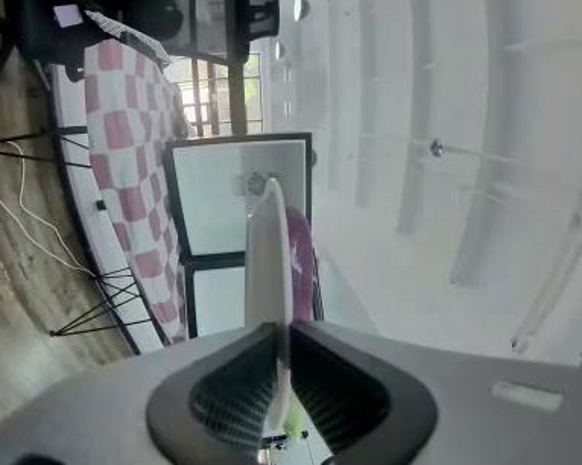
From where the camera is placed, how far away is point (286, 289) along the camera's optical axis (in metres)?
0.109

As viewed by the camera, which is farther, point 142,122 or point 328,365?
point 142,122

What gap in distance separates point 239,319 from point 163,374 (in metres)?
0.708

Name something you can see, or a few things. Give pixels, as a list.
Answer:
- plate (265, 262)
- eggplant (303, 259)

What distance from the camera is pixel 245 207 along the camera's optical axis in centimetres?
100.1

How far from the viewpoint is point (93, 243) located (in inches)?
41.80

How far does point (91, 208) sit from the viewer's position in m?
1.059

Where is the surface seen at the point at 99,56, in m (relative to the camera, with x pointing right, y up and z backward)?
(-0.419, 0.386, -0.323)

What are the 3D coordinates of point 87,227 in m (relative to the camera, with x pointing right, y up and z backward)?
(-1.145, 0.012, -1.020)

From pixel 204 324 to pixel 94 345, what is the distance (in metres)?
1.036

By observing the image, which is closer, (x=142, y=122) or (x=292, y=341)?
(x=292, y=341)

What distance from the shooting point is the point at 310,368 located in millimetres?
92

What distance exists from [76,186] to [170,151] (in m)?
0.828

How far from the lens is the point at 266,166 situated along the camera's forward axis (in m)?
0.942

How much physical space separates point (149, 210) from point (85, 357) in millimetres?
1148

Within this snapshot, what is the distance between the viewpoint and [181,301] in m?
0.731

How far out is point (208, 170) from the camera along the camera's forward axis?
89.5cm

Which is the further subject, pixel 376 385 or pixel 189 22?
pixel 189 22
